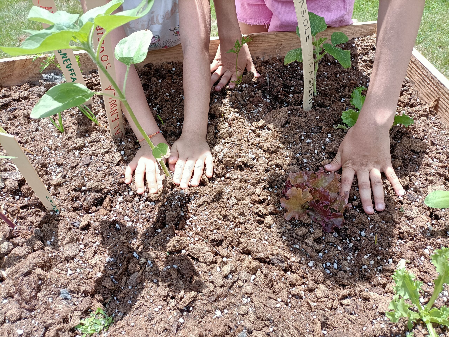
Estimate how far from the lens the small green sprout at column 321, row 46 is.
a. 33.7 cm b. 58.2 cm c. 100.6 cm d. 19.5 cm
c
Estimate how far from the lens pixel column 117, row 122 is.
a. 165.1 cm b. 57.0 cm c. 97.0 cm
c
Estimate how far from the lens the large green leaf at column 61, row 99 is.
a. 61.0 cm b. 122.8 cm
a
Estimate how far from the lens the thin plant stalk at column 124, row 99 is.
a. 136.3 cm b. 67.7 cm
b
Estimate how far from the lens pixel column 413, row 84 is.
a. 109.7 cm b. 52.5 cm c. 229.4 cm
a
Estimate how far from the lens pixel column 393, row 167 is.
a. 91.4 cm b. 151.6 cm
a
